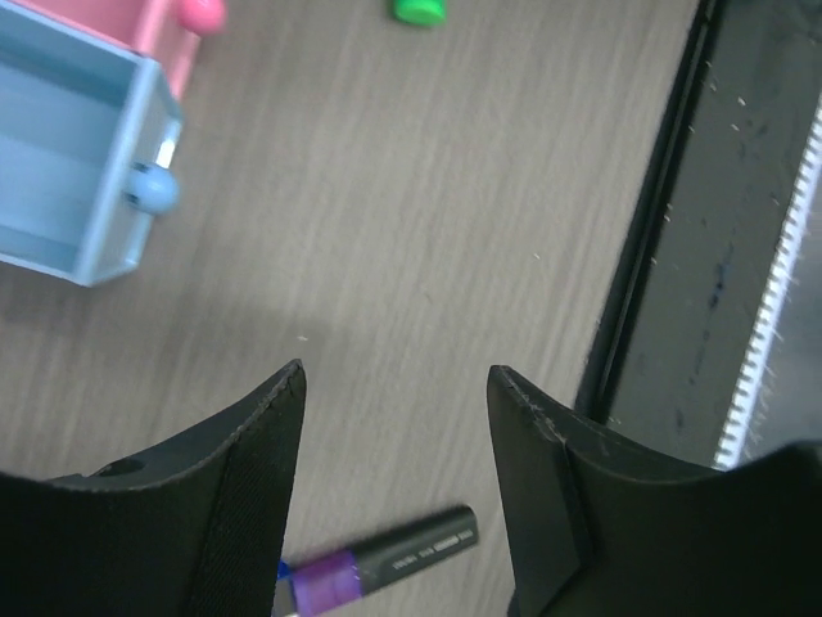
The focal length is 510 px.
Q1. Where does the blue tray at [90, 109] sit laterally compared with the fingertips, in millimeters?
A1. Left by 132mm.

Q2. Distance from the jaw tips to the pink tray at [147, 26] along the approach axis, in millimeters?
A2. 87mm.

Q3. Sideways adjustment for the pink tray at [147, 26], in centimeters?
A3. Left by 7.9cm.

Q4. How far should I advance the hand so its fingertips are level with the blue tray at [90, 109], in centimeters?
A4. 12.1cm.

